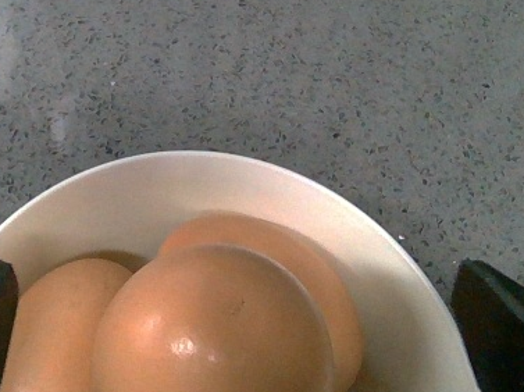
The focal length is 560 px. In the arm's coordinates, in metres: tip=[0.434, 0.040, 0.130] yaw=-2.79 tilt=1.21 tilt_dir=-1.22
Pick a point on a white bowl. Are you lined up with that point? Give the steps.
White bowl: at (153, 177)
Where the gripper would land if lowered vertically: (223, 277)
Offset right in the image ≈ -0.014 m
Offset up in the image ≈ 0.039 m
Image right, in the arm's axes = (cos(yaw), sin(yaw)) = (cos(-2.79), sin(-2.79)) = (-0.939, -0.344)
Image up, in the arm's axes = (-sin(yaw), cos(yaw)) = (0.344, -0.939)
Move = offset right × image right + offset up × image up = -0.014 × (-0.939, -0.344) + 0.039 × (0.344, -0.939) = (0.027, -0.032) m
Goal = tip + move = (0.434, 0.040) + (0.027, -0.032) = (0.461, 0.008) m
Distance to move = √(0.027² + (-0.032)²) = 0.042 m
Lined up (within 0.02 m)? 0.042 ≥ 0.02, so no
